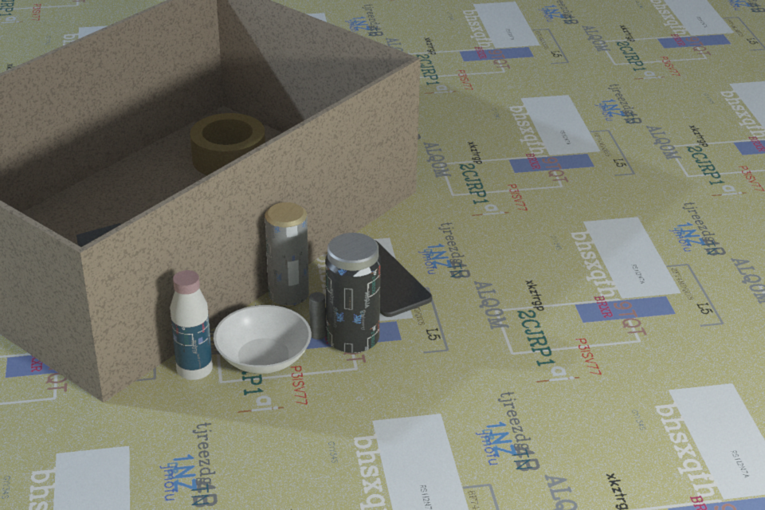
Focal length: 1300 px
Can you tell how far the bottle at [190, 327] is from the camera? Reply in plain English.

Looking through the camera, the bottle at [190, 327] is about 1.53 m away.

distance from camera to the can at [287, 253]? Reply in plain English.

Measured from the camera, the can at [287, 253] is 1.65 m away.

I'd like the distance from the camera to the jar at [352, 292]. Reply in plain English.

Relative to the camera, the jar at [352, 292] sits at a depth of 1.56 m.

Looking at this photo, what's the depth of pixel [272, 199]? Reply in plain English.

The depth of pixel [272, 199] is 1.65 m.

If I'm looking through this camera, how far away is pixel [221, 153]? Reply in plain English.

The camera is separated from pixel [221, 153] by 1.92 m.

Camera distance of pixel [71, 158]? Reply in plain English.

In camera coordinates, pixel [71, 158] has a depth of 1.90 m.

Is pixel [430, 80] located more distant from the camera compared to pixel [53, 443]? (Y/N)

Y.

